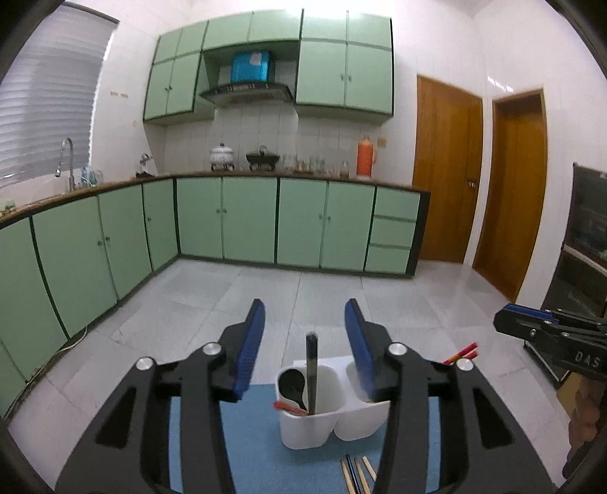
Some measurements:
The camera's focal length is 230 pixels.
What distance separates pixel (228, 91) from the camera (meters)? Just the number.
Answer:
1.51
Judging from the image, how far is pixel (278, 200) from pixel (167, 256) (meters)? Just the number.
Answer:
1.05
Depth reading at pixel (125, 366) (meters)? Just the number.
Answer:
0.75
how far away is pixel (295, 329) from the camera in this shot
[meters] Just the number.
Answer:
1.22
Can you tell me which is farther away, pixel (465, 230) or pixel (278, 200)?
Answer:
pixel (465, 230)
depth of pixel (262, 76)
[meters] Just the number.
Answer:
1.59
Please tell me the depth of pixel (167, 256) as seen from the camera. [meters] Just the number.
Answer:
1.74
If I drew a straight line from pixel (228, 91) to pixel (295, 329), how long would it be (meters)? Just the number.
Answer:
1.85
